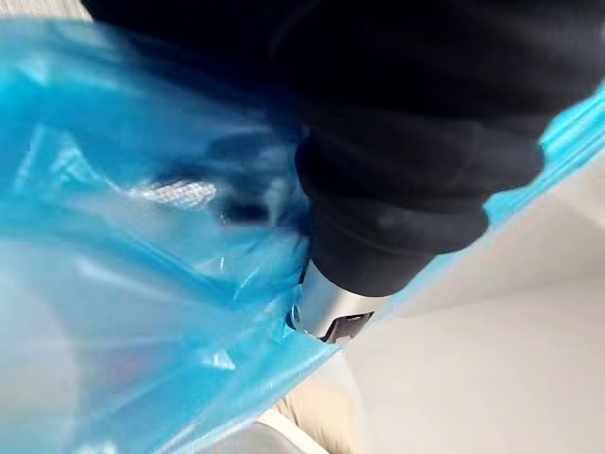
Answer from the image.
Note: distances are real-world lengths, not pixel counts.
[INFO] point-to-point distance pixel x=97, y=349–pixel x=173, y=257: 4.4 centimeters
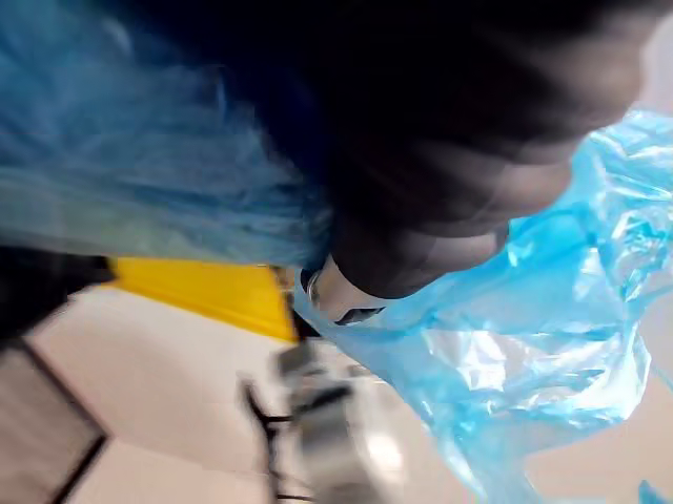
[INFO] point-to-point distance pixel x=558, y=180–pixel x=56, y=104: 12.3 centimeters
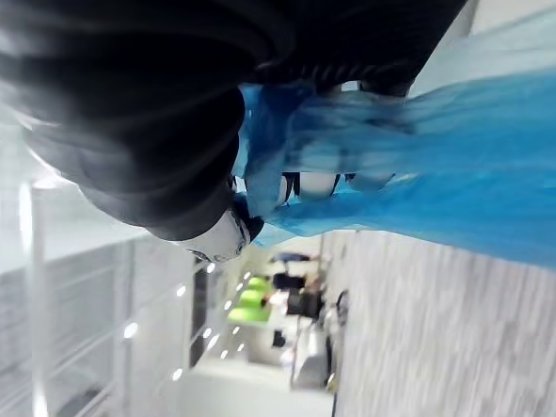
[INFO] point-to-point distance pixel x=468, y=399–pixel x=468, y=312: 35.8 centimeters
